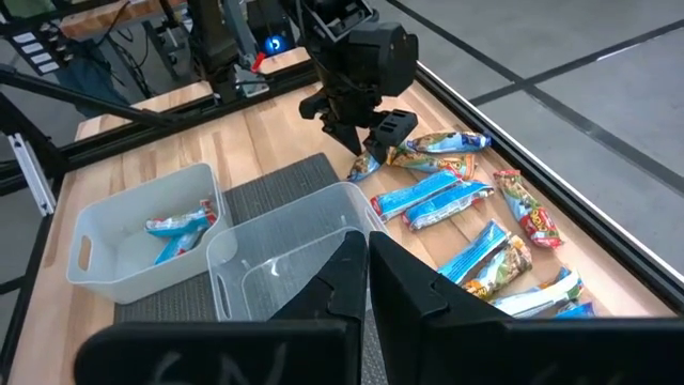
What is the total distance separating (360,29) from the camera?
0.39 metres

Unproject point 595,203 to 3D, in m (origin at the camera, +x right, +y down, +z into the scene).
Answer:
(1.049, 0.053, 1.415)

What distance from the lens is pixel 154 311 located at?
452mm

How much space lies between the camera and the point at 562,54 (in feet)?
7.08

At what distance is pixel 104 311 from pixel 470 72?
2268 millimetres

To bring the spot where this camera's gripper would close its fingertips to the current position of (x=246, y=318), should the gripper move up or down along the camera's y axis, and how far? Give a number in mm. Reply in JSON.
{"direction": "down", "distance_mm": 133}

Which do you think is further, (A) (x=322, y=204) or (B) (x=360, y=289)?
(A) (x=322, y=204)

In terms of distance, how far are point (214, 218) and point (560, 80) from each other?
2.19m

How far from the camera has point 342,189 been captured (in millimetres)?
444

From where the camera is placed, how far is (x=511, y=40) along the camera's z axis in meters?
2.36

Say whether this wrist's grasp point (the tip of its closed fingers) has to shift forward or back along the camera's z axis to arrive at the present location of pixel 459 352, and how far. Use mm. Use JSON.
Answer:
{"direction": "back", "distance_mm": 61}

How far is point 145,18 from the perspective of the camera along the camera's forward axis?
1.45 m

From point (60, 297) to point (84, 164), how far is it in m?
0.31

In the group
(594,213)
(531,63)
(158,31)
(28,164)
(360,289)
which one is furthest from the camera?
(158,31)

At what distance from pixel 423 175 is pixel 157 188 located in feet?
1.30

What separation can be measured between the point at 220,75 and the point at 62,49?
4.268 ft

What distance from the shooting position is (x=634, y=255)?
15.26 inches

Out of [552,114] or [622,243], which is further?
[552,114]

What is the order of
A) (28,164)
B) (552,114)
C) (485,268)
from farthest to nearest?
(552,114) > (28,164) > (485,268)

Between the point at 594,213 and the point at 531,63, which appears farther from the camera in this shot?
the point at 531,63

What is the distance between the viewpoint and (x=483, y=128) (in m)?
0.56

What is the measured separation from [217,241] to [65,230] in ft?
1.18

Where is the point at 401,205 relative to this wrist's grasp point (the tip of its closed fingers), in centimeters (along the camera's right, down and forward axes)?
(7.4, 0.2, 37.1)

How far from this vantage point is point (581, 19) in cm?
238.4

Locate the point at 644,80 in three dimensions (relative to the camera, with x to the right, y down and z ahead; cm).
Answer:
(165.2, -59.6, 186.7)

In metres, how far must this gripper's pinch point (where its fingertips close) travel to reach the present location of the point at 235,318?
0.33

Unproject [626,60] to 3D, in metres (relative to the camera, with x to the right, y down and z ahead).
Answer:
(1.674, -0.760, 2.010)
